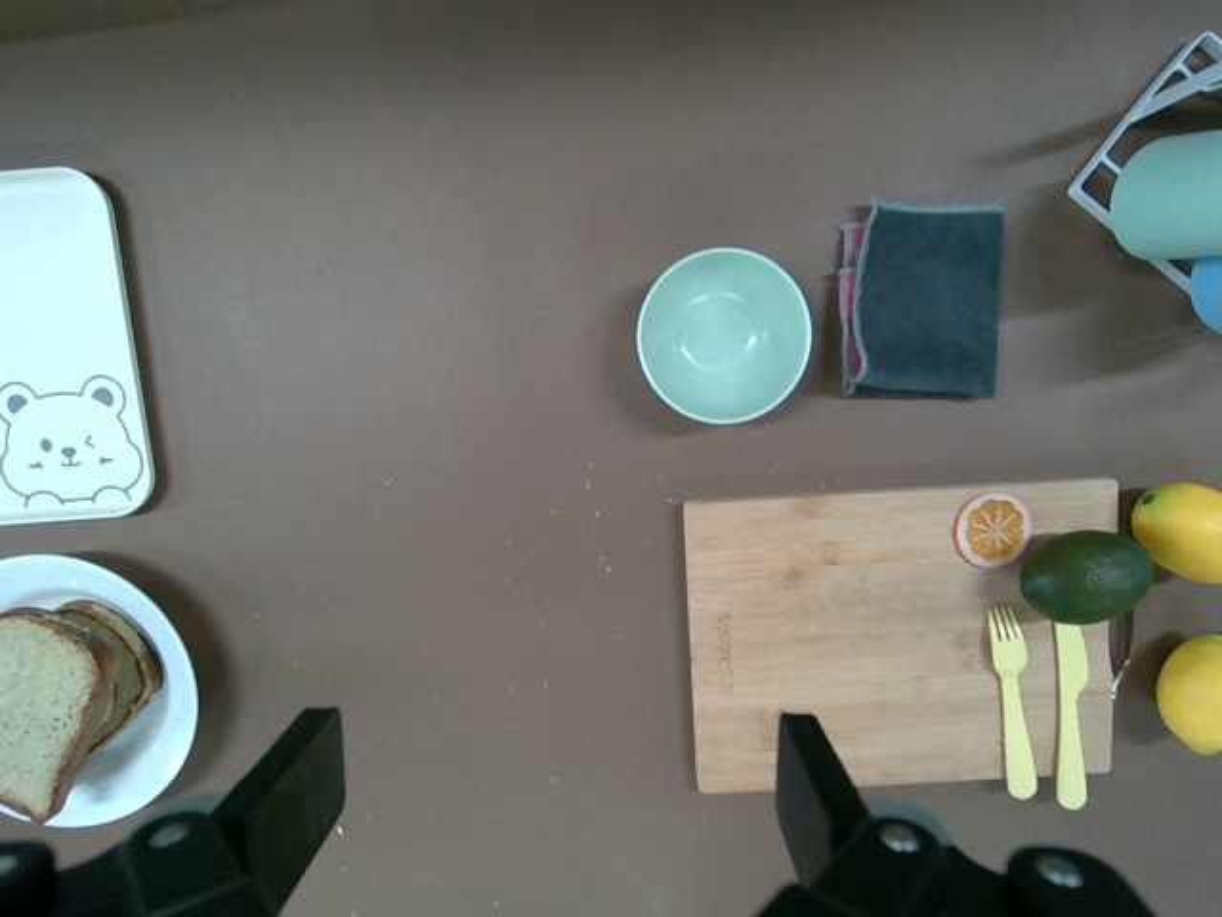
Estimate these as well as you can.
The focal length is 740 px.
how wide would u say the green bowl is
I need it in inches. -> 4.8 inches
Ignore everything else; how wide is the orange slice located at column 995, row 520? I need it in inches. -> 2.3 inches
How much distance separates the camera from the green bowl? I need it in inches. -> 21.6 inches
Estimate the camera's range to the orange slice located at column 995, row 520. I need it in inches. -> 21.9 inches
